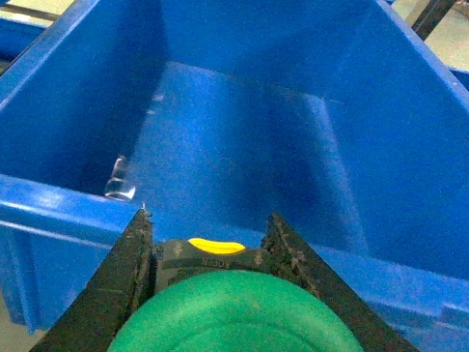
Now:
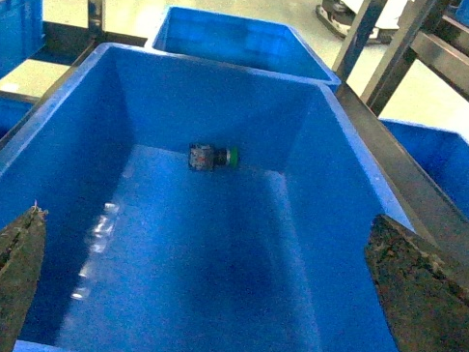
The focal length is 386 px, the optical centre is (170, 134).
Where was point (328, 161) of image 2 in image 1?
[386, 74]
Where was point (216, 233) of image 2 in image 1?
[257, 149]
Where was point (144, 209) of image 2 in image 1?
[181, 122]
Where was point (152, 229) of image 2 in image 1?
[192, 142]
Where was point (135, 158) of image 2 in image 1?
[169, 73]
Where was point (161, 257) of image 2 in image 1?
[202, 168]
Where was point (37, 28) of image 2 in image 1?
out of view
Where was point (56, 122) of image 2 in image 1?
[101, 11]
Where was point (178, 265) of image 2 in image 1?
[220, 176]
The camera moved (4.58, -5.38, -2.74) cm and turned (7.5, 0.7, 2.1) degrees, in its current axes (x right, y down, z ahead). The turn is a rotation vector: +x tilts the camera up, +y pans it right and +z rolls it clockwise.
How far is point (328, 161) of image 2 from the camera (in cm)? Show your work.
Match in image 1: (386, 74)
Lens distortion: small
Corrected for the turn = (386, 74) rotated by (-7.5, -0.7, -2.1) degrees = (376, 118)
Shift in x = 376 - 328 = 48 px
Pixels from centre = 376 - 170 = 206 px
Depth = (focal length * move right - pixels from centre * move ahead) / shift = (386 * 4.58 - 206 * (-2.74)) / 48 = (1767.88 - (-564.44)) / 48 = 2332.32 / 48 = 48.6 cm
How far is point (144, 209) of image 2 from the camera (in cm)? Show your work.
Match in image 1: (181, 122)
Lens distortion: small
Corrected for the turn = (181, 122) rotated by (-7.5, -0.7, -2.1) degrees = (177, 172)
Shift in y = 172 - 209 = -37 px
Pixels from centre = 172 - 134 = 38 px
Depth = (focal length * move down - pixels from centre * move ahead) / shift = (386 * (-5.38) - 38 * (-2.74)) / (-37) = (-2076.68 - (-104.12)) / (-37) = -1972.56 / (-37) = 53.3 cm
